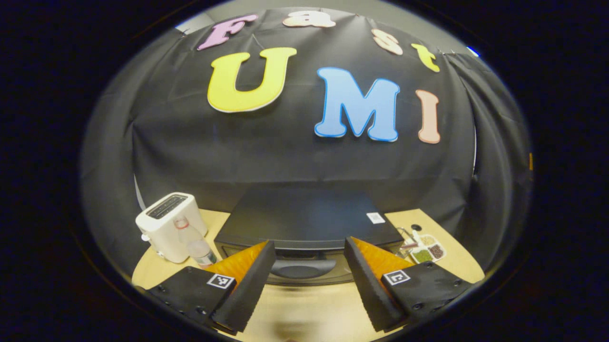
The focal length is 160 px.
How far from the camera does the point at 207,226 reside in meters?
0.47

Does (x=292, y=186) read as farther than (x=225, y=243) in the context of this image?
Yes

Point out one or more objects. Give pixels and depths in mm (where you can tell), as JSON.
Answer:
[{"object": "wooden table", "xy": [304, 313]}, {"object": "white toaster", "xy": [170, 223]}, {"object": "black electric oven", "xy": [307, 223], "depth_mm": 267}, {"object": "clear bottle", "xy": [197, 244]}]

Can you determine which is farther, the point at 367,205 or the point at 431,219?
the point at 431,219

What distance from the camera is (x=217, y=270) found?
7.3 cm

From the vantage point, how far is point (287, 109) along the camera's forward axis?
1.531 feet

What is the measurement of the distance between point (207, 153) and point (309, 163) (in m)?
0.39

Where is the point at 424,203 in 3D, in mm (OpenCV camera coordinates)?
(657, 178, 638)

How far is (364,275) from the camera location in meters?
0.07

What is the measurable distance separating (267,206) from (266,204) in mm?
13

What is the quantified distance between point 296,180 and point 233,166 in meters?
0.24

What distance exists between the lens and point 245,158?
0.51 m

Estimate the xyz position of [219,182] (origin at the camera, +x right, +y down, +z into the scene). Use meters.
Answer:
(-0.335, 0.033, 0.528)

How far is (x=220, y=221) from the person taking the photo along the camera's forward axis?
1.703 ft

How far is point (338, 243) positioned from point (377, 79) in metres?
0.63

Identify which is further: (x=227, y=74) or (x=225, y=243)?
(x=227, y=74)

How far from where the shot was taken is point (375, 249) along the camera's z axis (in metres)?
0.11

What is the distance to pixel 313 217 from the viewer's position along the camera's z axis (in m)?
0.29
